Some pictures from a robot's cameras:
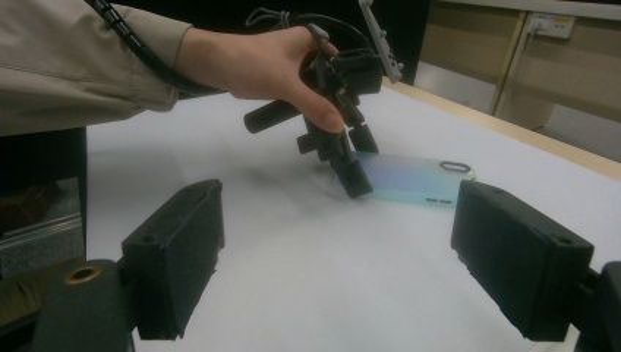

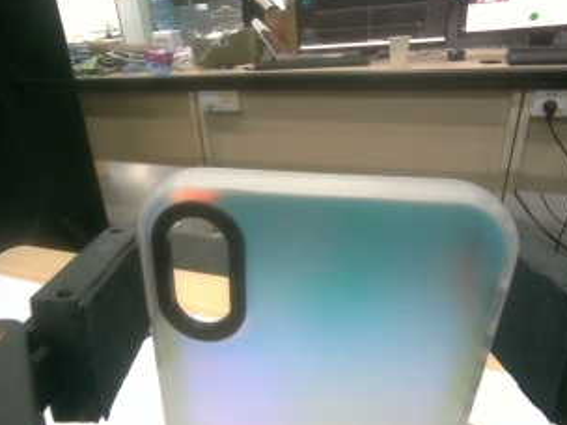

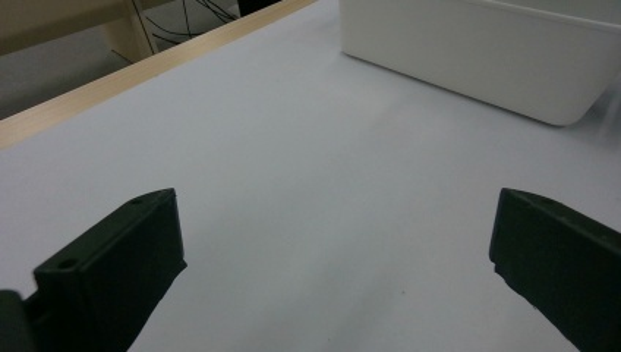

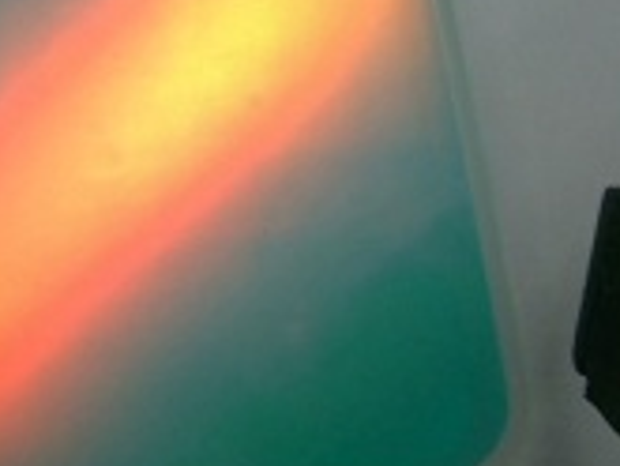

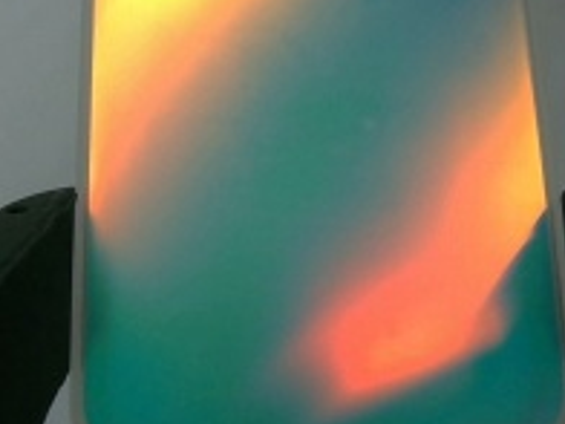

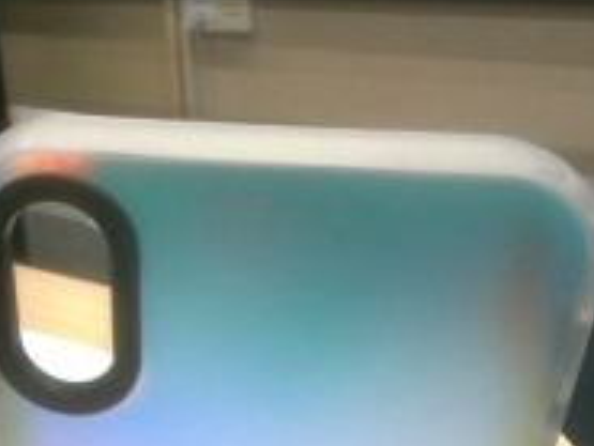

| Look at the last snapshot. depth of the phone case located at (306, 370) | 3 inches |
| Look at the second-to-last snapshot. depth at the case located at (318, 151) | 4 inches |
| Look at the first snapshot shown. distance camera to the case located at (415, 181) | 13 inches |
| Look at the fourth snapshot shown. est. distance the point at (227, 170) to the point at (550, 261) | 2 inches |
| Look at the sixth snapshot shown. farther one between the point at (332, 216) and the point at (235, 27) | The point at (235, 27) |
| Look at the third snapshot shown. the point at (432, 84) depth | 14 inches |
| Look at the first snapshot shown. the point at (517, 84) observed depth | 60 inches |
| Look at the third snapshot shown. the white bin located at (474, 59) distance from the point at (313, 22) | 11 inches |
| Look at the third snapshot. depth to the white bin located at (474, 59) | 12 inches |
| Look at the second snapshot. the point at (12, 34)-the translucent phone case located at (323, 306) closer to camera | The translucent phone case located at (323, 306) |
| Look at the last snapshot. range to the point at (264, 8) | 62 inches |
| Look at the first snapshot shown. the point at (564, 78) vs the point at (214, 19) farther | The point at (564, 78) |
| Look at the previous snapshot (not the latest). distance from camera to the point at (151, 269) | 4 inches |
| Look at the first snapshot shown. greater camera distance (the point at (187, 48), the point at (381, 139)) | The point at (381, 139) |
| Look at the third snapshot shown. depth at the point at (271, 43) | 17 inches |
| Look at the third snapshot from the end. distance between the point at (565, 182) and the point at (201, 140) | 2 inches |
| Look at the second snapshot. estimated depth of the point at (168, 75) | 61 inches |
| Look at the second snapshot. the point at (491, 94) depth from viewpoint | 52 inches |
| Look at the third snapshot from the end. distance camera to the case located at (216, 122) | 5 inches |
